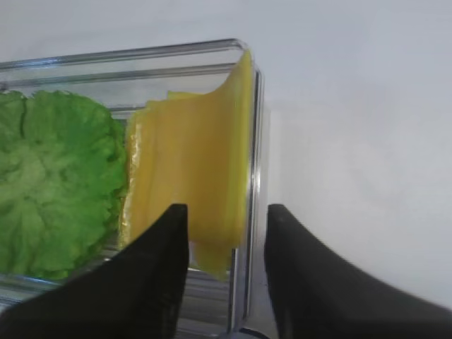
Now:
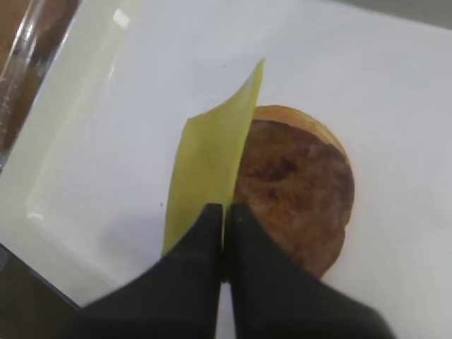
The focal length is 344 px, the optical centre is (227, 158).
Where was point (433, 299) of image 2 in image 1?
out of view
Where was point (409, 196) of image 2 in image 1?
out of view
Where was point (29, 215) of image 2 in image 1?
out of view
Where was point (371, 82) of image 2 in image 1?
out of view
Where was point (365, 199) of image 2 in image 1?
out of view
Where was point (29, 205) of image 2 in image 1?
out of view
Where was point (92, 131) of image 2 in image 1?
out of view
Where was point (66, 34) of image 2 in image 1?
out of view
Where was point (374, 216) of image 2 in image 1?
out of view
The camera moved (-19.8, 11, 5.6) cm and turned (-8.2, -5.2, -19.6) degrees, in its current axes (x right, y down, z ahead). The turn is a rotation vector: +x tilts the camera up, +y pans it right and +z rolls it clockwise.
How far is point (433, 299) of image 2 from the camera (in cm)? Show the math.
Same point in image 1: out of view, so can't triangulate
Depth by eye ~ 17.5 cm
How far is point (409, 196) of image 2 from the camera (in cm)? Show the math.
Same point in image 1: out of view, so can't triangulate
Depth by eye ~ 18.6 cm
